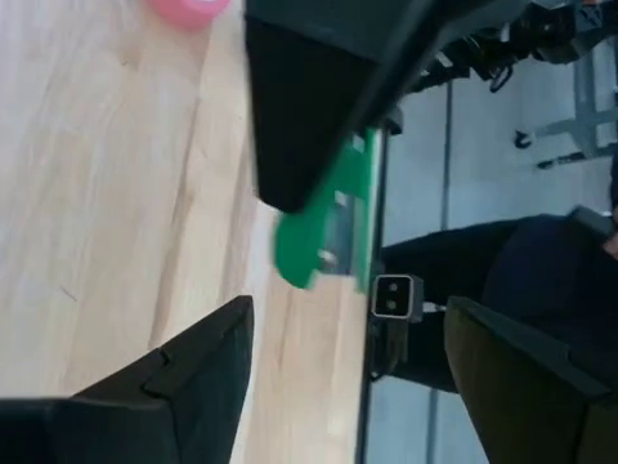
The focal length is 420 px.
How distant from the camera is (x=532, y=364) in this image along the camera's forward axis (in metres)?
0.070

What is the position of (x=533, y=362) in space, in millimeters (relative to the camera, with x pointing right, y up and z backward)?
(38, -22, -70)

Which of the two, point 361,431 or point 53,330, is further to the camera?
point 361,431

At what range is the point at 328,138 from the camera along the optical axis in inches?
3.26

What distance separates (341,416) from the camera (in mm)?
399

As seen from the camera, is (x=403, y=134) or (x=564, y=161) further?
(x=564, y=161)

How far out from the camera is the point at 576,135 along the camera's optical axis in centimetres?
315.1

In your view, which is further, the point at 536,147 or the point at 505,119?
the point at 536,147

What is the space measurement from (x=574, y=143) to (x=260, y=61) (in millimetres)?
4059

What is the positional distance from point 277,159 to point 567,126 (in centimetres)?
372.2

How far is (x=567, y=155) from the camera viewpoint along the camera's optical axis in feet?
11.444

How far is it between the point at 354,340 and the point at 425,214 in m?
1.908

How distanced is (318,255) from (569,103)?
4116 millimetres

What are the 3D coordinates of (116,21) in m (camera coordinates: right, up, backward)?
(-0.129, 0.141, -0.278)

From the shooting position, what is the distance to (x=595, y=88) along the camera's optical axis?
3295 millimetres

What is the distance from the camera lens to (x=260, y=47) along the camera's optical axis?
0.262ft

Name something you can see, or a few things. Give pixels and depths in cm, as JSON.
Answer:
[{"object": "stapler", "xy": [323, 232], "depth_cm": 9.5}]

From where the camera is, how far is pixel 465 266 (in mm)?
841
